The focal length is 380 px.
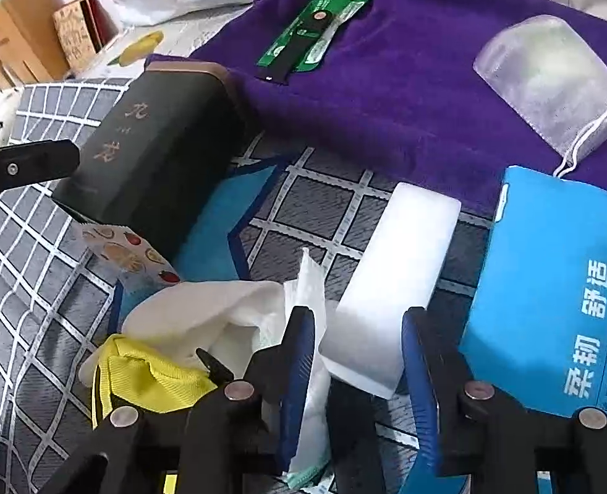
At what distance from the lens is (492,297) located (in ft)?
0.389

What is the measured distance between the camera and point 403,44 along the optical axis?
0.873ft

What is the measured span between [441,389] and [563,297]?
68mm

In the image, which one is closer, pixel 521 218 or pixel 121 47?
pixel 521 218

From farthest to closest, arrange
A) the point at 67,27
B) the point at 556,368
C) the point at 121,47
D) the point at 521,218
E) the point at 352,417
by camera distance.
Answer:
1. the point at 67,27
2. the point at 121,47
3. the point at 352,417
4. the point at 521,218
5. the point at 556,368

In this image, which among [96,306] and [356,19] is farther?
[356,19]

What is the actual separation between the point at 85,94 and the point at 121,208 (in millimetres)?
251

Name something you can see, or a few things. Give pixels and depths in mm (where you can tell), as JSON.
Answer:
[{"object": "green sachet", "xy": [329, 15], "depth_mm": 291}, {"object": "mesh pouch", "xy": [552, 79]}, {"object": "yellow cloth", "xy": [151, 376], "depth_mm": 139}, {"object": "white foam block", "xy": [398, 259], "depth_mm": 135}, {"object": "blue tissue pack", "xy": [577, 296], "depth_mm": 105}, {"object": "black strap", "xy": [358, 481], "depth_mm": 145}]

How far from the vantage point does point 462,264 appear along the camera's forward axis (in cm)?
18.3

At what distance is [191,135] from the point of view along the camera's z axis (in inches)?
8.19

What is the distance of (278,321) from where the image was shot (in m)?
0.168

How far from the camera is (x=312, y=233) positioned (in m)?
0.211

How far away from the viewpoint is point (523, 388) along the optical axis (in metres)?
0.100

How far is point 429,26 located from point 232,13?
0.759 feet

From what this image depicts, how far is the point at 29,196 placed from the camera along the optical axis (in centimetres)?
31.5

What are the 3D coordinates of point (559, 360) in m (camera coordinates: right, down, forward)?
(0.081, 0.039, 0.099)

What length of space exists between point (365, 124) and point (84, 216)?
161 mm

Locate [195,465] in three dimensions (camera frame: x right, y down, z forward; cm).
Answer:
(-2.0, 3.8, 5.8)
